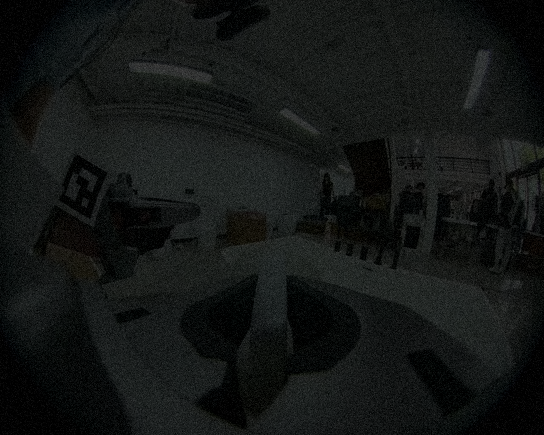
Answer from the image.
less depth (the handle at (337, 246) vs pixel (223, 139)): the handle at (337, 246)
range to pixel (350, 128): 2.73 metres
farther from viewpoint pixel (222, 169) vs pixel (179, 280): pixel (222, 169)
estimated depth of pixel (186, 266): 1.50 metres
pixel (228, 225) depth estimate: 2.82 metres
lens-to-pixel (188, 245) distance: 2.31 metres
